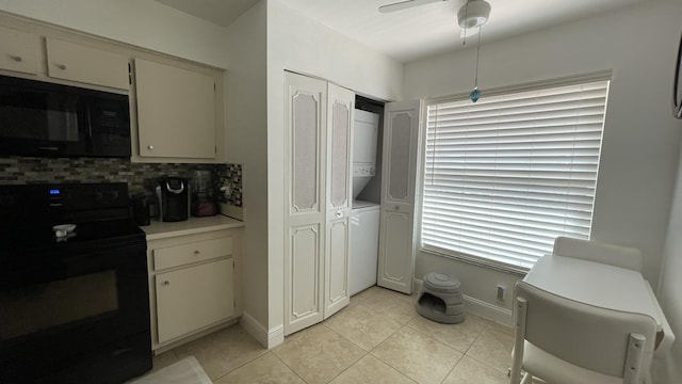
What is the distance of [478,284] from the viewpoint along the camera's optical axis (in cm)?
247

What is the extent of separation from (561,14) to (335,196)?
2.05 meters

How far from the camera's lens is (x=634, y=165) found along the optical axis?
1.74 m

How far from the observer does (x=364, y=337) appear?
2123 mm

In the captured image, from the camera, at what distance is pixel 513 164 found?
224 centimetres

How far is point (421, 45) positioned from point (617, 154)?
1648mm

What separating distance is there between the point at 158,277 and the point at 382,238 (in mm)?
2021

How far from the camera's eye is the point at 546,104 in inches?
81.8

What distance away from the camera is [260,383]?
5.42 feet

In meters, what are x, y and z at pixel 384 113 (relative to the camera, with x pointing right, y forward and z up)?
(0.47, 2.93, 0.85)

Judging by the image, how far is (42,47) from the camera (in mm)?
1526

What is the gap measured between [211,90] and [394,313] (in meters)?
2.48

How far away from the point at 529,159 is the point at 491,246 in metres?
0.80

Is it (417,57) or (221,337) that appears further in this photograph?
(417,57)

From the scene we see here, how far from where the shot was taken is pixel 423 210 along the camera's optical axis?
283 cm

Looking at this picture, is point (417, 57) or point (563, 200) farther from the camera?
point (417, 57)

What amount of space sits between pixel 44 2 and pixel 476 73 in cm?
292

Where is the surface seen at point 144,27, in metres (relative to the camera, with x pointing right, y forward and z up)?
(-1.29, 1.78, 1.08)

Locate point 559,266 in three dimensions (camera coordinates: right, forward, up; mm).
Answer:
(1325, 1641, -448)

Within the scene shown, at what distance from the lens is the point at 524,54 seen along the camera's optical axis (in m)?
2.13

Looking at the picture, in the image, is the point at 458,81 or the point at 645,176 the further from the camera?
the point at 458,81
